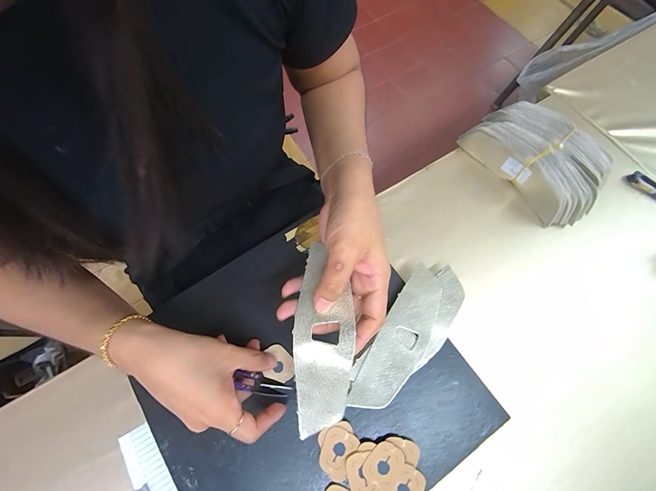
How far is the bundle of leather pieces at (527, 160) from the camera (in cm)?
38.1
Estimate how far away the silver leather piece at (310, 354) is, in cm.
23.3
